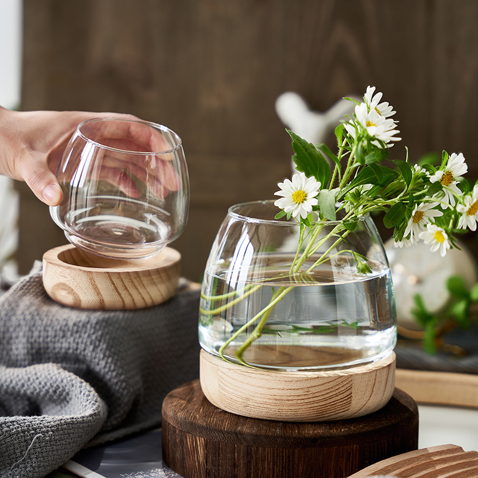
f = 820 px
lens-to-glass rim at (280,220) distance (inches)	26
camera-to-water in vase distance (inches)	24
camera depth of the flower bouquet (inches)	24
straight-line distance the flower bouquet at (328,249) to the water in vase at (299,317) (inches)	2
excess range of pixel (34,361) relative to the round wooden stand at (298,389) (inches)	4
the green stem at (254,319) or pixel (428,400) farther away	pixel (428,400)
camera-to-pixel (276,405) distance (inches)	24
point-to-point distance the round wooden stand at (298,389)–the glass rim at (280,220) (inches)	5
